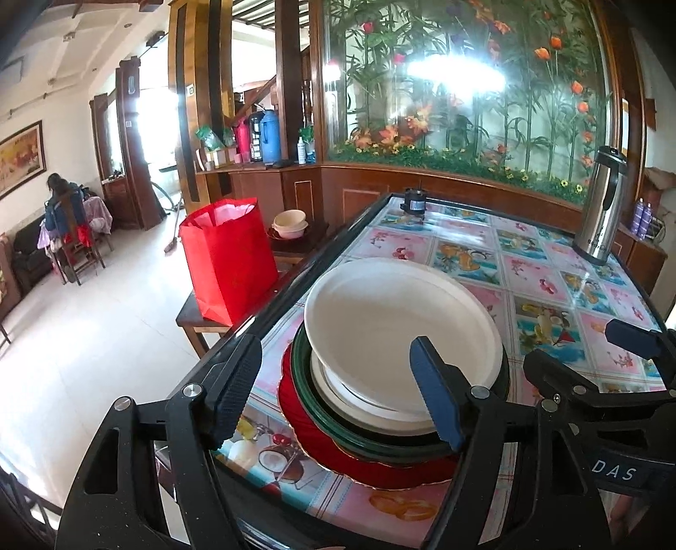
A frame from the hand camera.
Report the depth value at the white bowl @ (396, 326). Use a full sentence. Along the camera's viewing axis, the white bowl @ (396, 326) is 206 millimetres out.
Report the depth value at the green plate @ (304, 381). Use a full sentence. Along the camera's viewing axis, the green plate @ (304, 381) is 166 millimetres out.
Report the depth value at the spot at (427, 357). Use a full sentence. Along the camera's viewing axis, the spot at (427, 357) is 95 millimetres out.
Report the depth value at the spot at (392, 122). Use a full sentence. Along the camera's viewing axis, the spot at (392, 122) is 1224 millimetres out.
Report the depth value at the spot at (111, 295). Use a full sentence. Along the camera's viewing axis, the spot at (111, 295) is 1613 millimetres out.
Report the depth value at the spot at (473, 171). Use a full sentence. Along the camera's viewing axis, the spot at (473, 171) is 1172 millimetres out.
